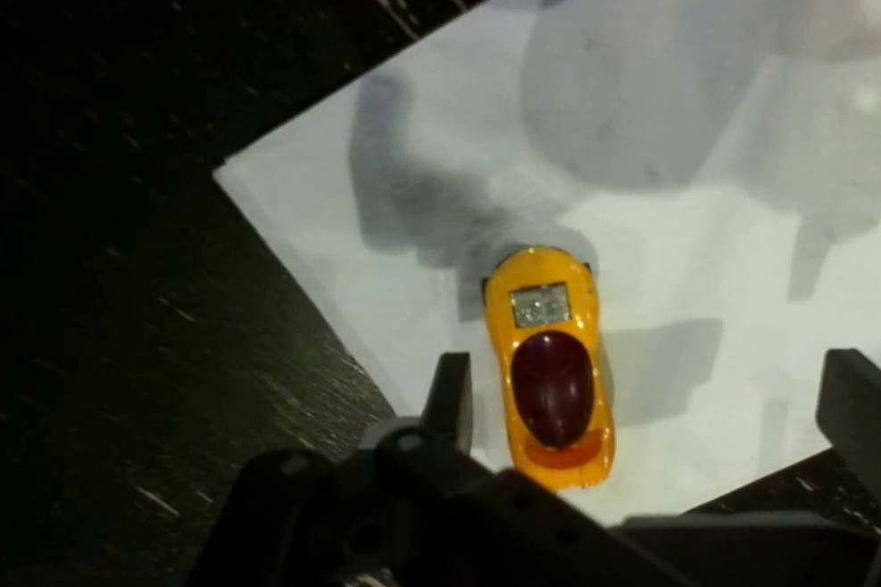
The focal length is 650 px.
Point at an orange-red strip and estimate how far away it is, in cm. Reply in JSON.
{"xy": [565, 456], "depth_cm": 17.9}
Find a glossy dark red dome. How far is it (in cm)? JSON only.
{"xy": [554, 391], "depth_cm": 16.8}
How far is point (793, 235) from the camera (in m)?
0.183
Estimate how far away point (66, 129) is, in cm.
15.8
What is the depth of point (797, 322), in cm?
19.5
